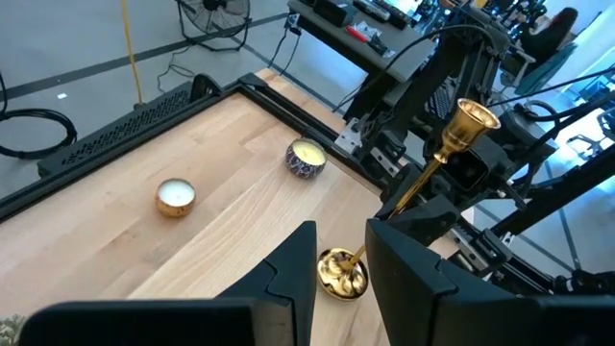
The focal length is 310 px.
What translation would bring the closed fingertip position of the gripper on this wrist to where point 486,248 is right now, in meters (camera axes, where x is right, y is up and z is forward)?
(0.166, -0.053, 0.197)

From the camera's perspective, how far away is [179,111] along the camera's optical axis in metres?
0.652

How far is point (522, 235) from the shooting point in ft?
7.938

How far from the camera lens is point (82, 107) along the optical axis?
1.645 m

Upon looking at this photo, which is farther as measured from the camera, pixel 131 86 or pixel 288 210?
pixel 131 86

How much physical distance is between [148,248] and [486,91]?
21.35 inches

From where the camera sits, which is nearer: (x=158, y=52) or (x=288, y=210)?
(x=288, y=210)

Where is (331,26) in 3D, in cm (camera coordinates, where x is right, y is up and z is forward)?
(6.9, 48.9, 101.4)

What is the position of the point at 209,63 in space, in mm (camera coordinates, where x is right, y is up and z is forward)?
(-763, 856, 2367)

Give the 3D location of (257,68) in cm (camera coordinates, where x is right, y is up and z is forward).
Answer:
(-44.2, 89.8, 260.0)

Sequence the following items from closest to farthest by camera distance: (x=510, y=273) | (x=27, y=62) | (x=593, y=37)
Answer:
(x=510, y=273)
(x=27, y=62)
(x=593, y=37)

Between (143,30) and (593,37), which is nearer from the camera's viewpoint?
(143,30)

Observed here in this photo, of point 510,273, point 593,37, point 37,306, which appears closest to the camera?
point 37,306

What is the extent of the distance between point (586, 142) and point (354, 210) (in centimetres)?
425.6

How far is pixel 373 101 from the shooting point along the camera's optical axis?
41.00 inches

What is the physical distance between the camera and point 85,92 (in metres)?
1.717

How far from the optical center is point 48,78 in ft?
5.515

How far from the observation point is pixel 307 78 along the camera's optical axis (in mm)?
2762

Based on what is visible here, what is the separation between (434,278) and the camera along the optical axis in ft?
0.211

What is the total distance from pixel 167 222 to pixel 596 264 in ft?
11.186

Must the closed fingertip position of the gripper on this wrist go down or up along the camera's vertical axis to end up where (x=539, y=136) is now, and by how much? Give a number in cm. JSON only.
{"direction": "up", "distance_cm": 6.0}

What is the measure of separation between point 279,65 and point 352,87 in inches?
28.92

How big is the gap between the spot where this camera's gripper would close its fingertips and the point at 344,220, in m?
0.352

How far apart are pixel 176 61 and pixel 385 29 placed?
5.335 ft

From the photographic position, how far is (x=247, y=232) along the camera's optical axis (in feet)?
1.237

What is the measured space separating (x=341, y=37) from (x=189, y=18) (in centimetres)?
208.4

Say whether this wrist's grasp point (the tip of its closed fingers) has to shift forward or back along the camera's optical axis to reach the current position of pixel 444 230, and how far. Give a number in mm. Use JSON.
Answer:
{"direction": "forward", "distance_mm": 198}
